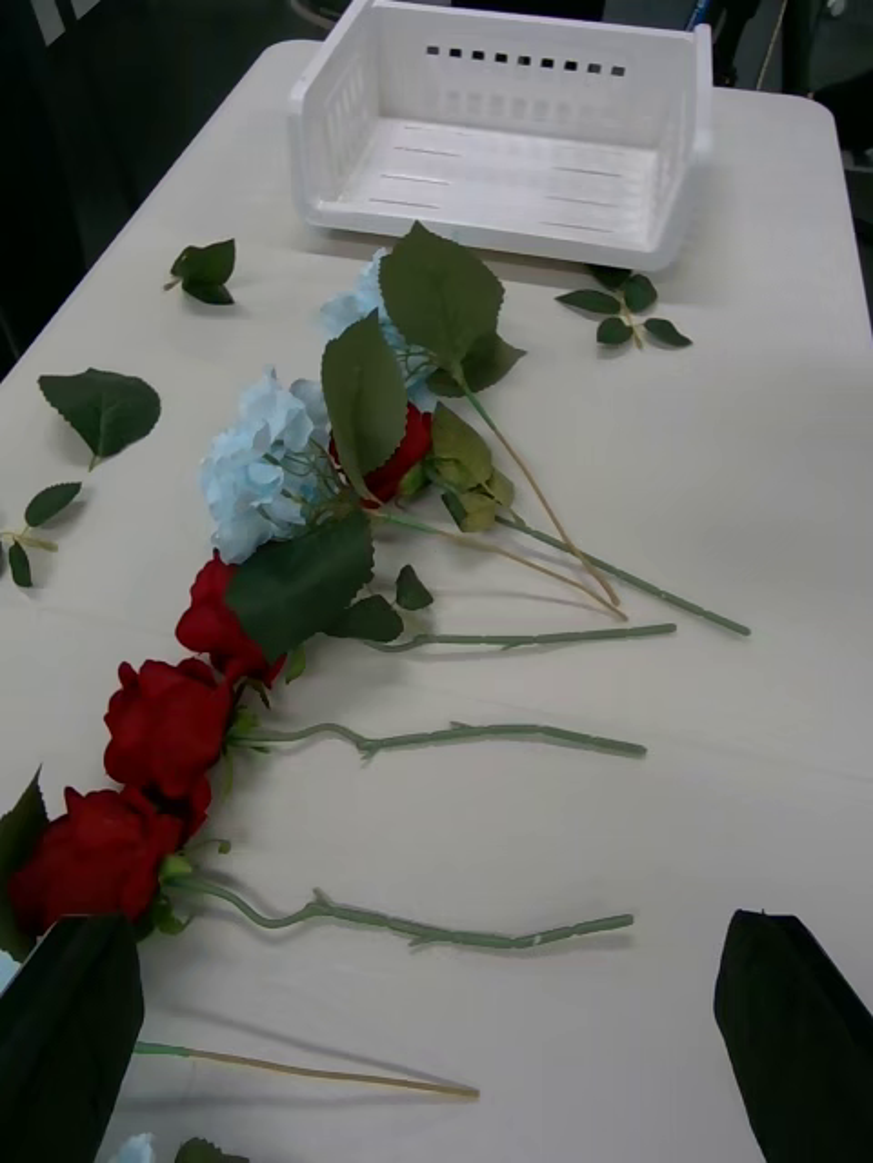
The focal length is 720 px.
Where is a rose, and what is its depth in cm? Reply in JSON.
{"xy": [100, 849], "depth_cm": 33.7}
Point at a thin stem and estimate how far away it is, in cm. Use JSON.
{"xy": [462, 1093], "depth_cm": 33.6}
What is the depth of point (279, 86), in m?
0.885
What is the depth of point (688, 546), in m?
0.507
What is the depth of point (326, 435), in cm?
45.2
